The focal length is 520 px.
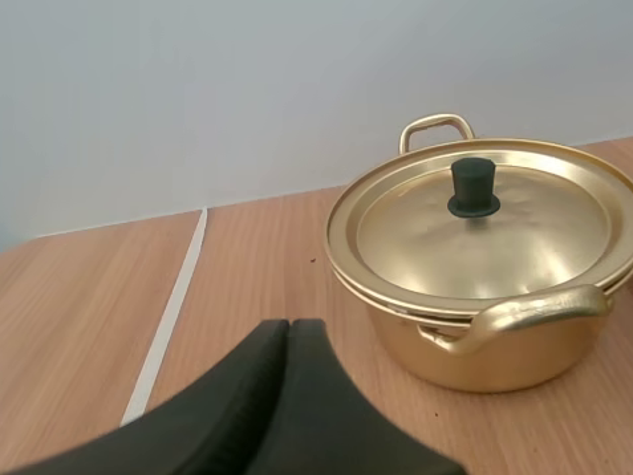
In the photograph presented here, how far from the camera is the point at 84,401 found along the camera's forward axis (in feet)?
1.07

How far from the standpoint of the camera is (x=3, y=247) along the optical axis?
549mm

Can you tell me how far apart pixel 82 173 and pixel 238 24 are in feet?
0.68

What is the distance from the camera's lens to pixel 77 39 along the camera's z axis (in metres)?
0.43

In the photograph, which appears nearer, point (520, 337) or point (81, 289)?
point (520, 337)

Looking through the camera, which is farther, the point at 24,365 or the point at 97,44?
the point at 97,44

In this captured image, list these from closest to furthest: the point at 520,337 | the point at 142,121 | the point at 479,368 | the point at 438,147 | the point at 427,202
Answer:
the point at 520,337 < the point at 479,368 < the point at 427,202 < the point at 438,147 < the point at 142,121

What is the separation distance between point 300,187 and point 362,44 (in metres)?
0.15

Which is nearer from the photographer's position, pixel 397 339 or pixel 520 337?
pixel 520 337

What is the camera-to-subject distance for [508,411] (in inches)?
10.03

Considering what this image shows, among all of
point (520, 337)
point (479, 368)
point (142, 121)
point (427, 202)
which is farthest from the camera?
point (142, 121)

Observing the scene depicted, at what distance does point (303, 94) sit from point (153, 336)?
0.774 feet

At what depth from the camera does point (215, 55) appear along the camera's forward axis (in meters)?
0.44

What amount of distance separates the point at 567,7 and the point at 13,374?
0.50 metres

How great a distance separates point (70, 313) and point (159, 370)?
0.393 feet

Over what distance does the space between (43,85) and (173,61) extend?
0.12m

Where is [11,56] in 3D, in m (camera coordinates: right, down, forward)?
(-0.254, -0.151, 0.442)

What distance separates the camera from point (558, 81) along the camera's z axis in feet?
1.45

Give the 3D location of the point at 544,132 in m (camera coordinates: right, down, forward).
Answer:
(0.213, -0.099, 0.466)

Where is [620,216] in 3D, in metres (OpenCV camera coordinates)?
(0.154, -0.010, 0.250)

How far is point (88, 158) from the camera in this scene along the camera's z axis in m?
0.49

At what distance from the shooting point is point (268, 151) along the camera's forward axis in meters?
0.48

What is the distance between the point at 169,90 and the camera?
45.5 centimetres
